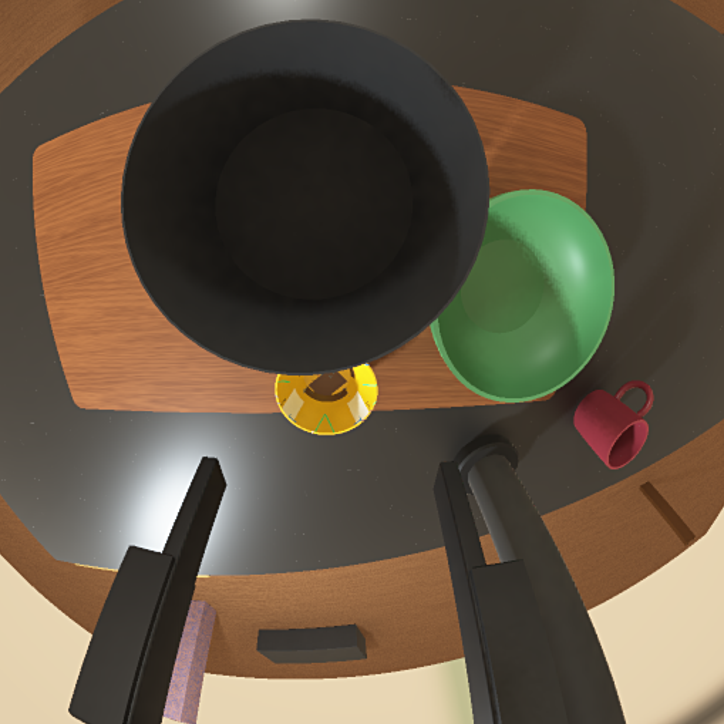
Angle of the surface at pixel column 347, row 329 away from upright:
4°
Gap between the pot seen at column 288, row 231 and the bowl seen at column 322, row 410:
2.5 cm
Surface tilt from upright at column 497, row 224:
54°
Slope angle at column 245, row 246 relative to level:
0°
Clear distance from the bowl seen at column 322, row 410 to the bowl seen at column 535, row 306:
6.1 cm
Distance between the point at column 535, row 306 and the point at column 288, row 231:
26.2 cm
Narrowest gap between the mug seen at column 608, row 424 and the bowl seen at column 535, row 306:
11.1 cm
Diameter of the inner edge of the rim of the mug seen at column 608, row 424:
6.8 cm
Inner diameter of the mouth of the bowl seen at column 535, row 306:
18.4 cm
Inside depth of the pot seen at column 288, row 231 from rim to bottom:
13.6 cm
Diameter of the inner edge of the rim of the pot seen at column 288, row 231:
19.9 cm
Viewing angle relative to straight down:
24°
